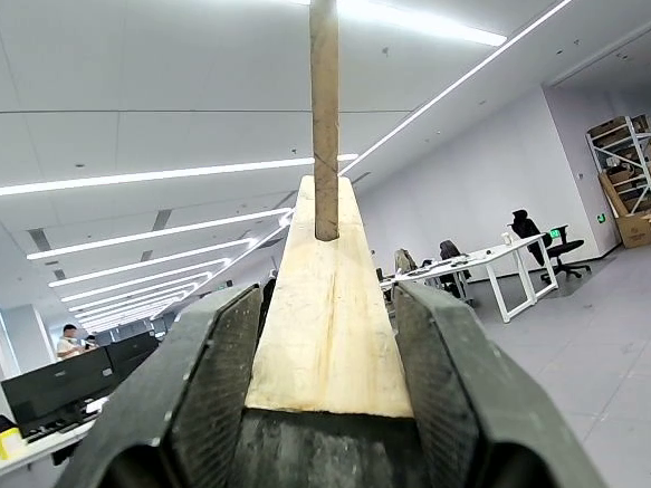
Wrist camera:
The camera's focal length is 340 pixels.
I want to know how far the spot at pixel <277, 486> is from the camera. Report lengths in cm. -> It's 6.5 cm away.
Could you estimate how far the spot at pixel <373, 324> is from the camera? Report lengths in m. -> That's 0.096 m.
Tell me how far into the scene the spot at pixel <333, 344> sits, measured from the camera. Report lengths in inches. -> That's 3.6 in.
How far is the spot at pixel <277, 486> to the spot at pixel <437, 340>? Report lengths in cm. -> Best guess: 4.4 cm.
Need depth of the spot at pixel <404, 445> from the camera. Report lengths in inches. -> Maybe 2.7 in.
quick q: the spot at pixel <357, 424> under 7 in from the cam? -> Yes
